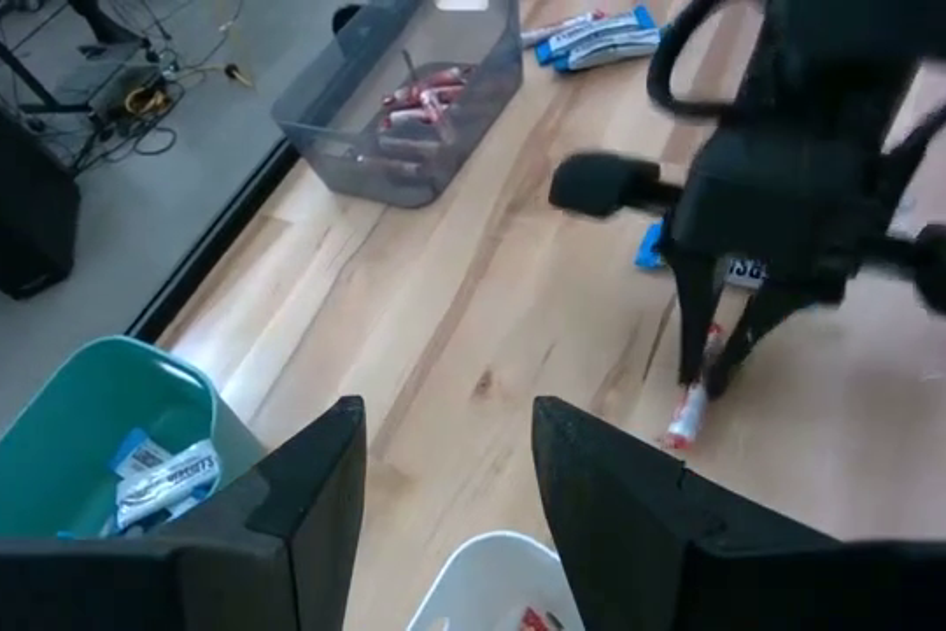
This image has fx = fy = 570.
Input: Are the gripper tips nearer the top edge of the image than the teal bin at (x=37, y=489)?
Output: yes
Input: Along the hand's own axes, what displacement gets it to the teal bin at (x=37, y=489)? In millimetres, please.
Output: left by 242, then down by 169, then forward by 203
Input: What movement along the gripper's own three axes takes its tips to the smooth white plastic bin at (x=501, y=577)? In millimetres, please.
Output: right by 30, then down by 115, then forward by 77
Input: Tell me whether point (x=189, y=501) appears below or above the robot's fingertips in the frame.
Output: below
